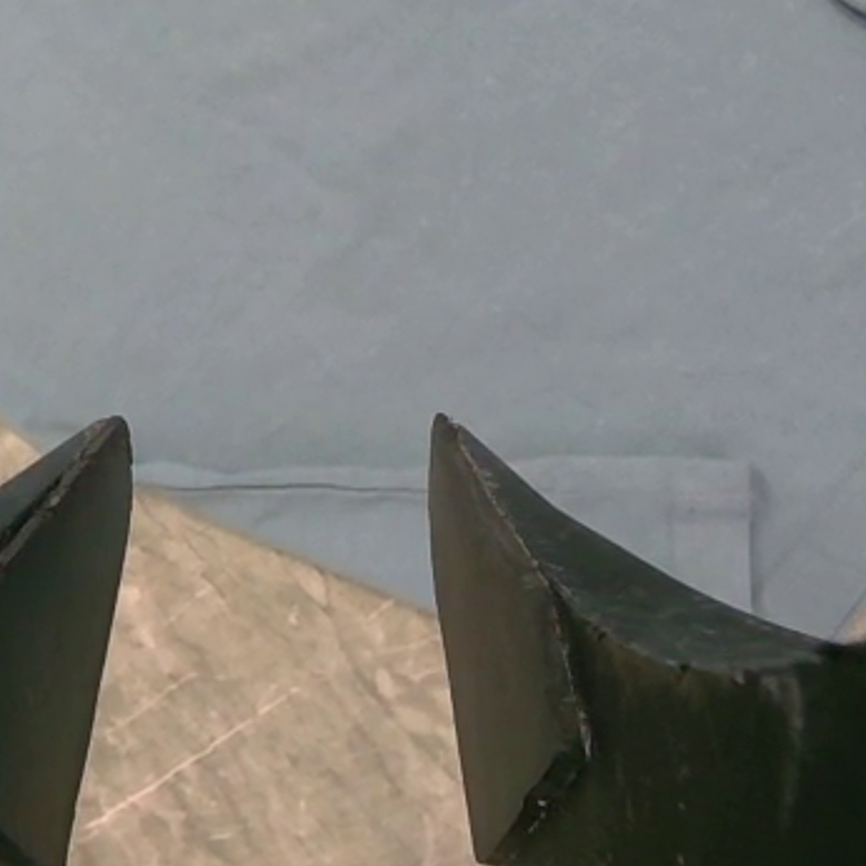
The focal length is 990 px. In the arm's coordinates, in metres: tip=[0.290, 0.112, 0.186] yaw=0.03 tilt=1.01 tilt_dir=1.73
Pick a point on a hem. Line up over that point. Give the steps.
Hem: pixel (491, 479)
Spot straight below the gripper: (404, 446)
Error right in the image ≈ 0.033 m
Error up in the image ≈ -0.003 m
Image right, in the arm's axes = (cos(yaw), sin(yaw)) = (cos(0.03), sin(0.03)) = (1.000, 0.030)
Image up, in the arm's axes = (-sin(yaw), cos(yaw)) = (-0.030, 1.000)
Move = error right × image right + error up × image up = 0.033 × (1.000, 0.030) + (-0.003) × (-0.030, 1.000) = (0.033, -0.002) m
Goal = tip + move = (0.290, 0.112) + (0.033, -0.002) = (0.323, 0.110) m
Length of the move = √(0.033² + (-0.002)²) = 0.033 m
Lined up already (within 0.02 m)? 0.033 ≥ 0.02, so no
